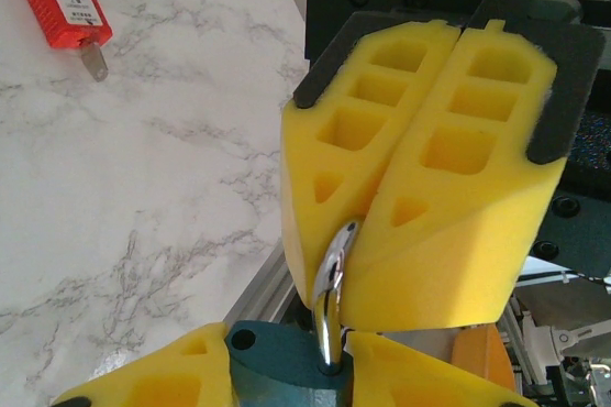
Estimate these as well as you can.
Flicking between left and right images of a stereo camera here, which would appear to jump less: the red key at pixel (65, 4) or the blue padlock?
The red key.
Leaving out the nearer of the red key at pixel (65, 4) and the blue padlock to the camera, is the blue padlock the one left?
No.
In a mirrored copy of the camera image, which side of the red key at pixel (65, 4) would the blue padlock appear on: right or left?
Left.
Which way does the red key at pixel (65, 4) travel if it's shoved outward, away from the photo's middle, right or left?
Left.
